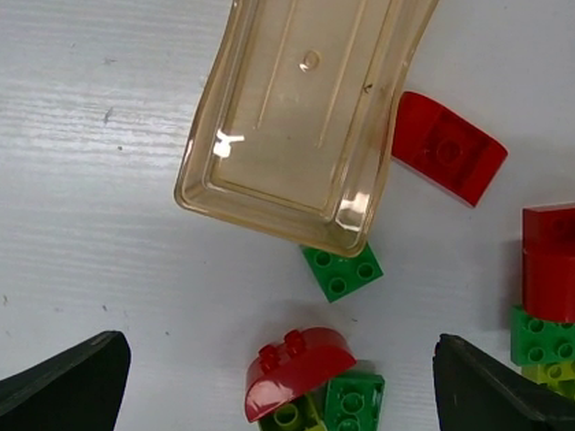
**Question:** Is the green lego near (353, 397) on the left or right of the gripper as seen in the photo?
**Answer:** right

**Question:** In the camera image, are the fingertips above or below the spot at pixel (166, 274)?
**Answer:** below

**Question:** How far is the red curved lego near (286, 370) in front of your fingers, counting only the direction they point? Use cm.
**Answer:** 5.8

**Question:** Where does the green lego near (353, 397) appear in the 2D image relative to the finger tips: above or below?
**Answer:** below

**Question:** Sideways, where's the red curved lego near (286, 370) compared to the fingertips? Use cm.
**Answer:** 0.3 right

